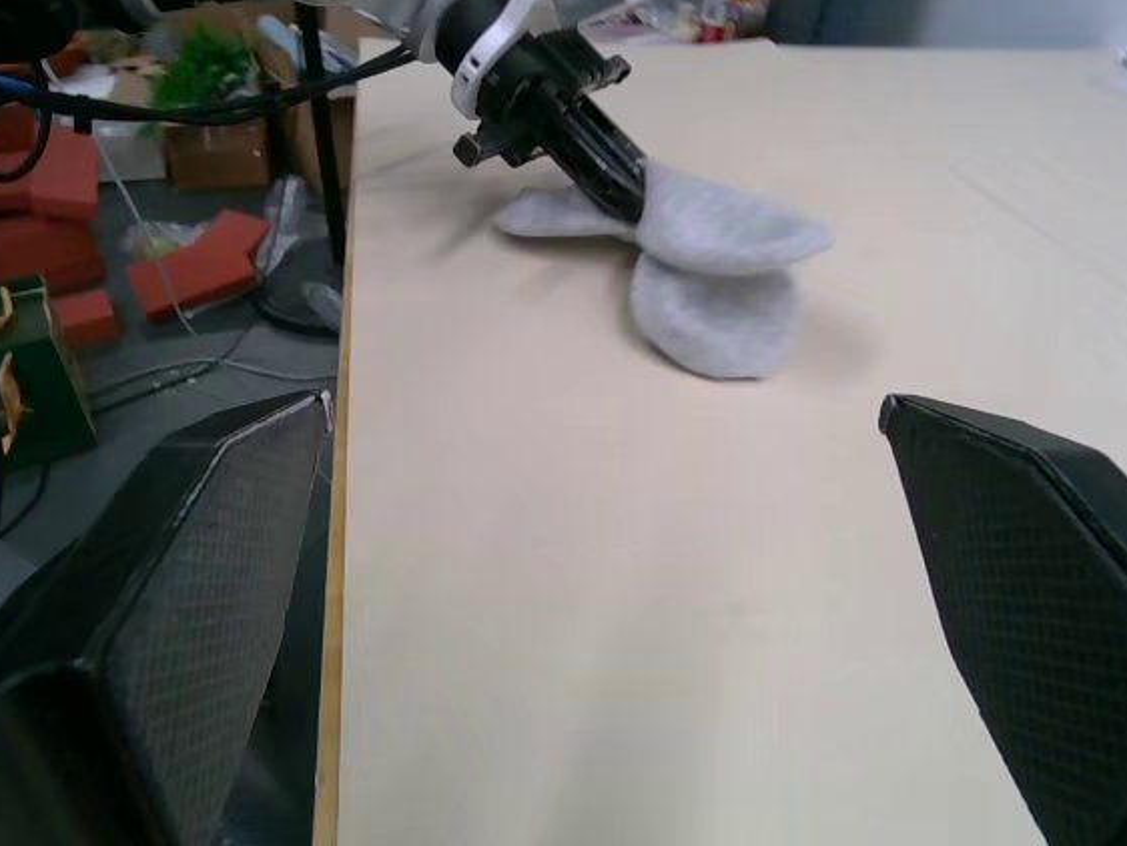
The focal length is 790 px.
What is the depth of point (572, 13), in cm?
33.5
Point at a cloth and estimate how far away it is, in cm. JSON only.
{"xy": [712, 289], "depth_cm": 33.5}
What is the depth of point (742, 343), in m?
0.312
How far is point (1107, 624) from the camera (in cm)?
6.2
